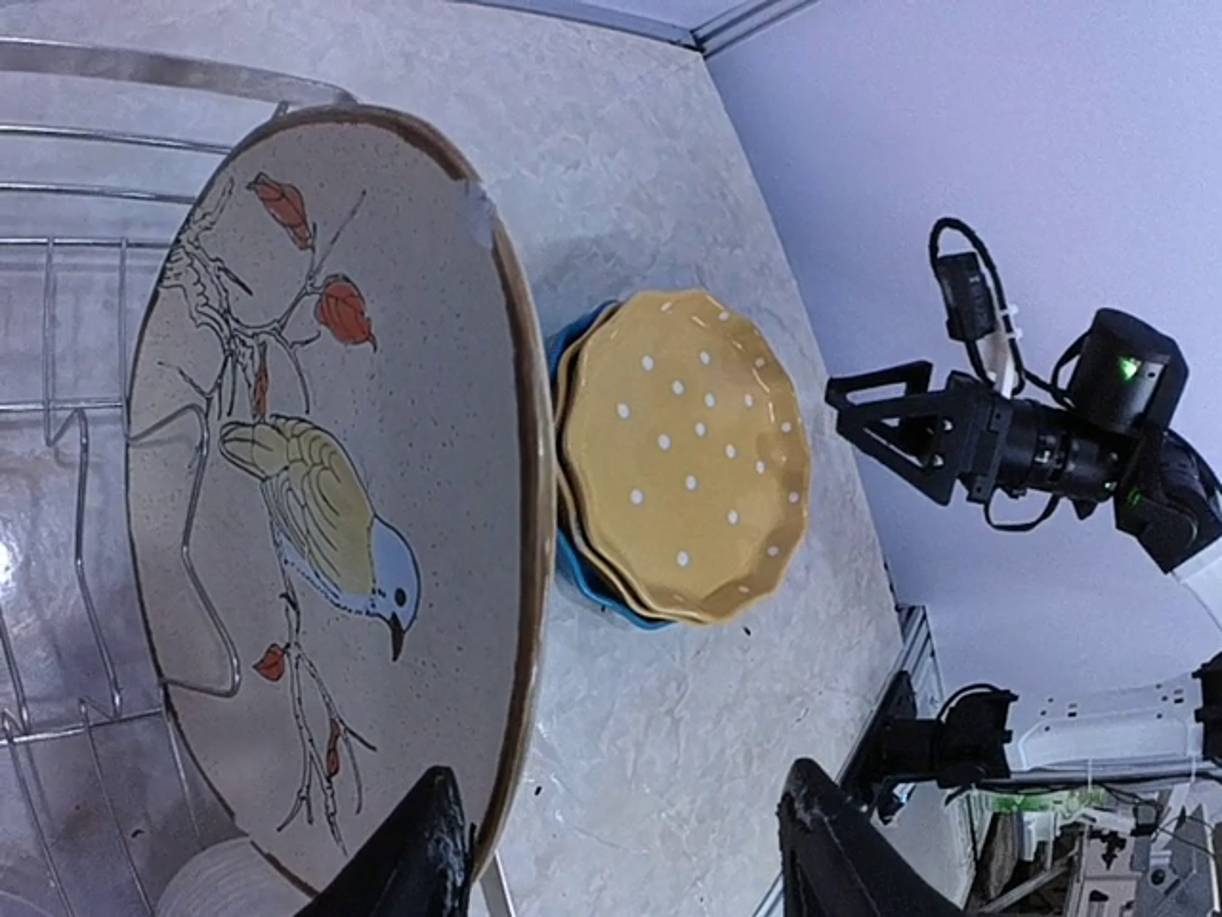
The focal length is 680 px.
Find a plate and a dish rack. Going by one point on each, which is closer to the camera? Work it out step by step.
Plate: at (684, 449), depth ≈ 38.9 cm
Dish rack: at (107, 807), depth ≈ 17.7 cm
Comparison: 17.7 < 38.9
Closer to the camera: dish rack
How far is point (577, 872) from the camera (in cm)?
33.0
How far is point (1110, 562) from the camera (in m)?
0.601
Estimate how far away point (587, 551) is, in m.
0.336
